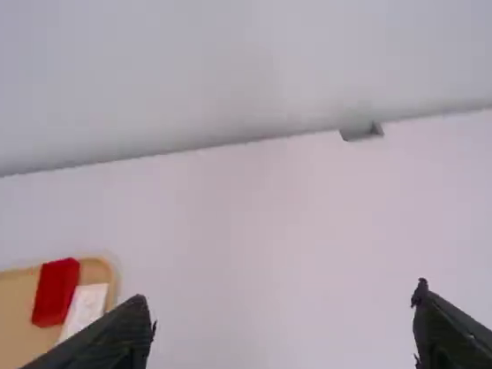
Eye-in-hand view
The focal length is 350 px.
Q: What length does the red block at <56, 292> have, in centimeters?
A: approx. 6.8cm
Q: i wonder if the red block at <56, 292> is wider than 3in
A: no
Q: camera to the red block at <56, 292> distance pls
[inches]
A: approx. 13.8in
